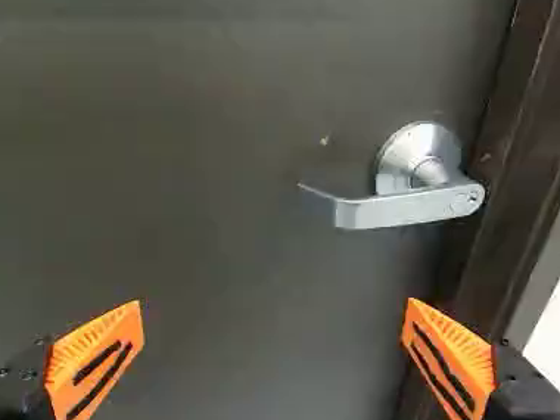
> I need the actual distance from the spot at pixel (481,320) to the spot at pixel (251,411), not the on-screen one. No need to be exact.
around 0.27 m
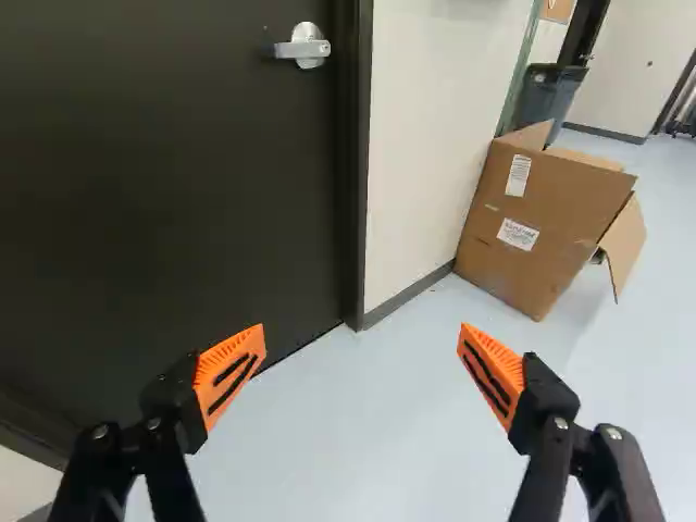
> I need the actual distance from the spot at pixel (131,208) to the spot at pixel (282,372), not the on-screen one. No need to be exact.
around 0.69 m
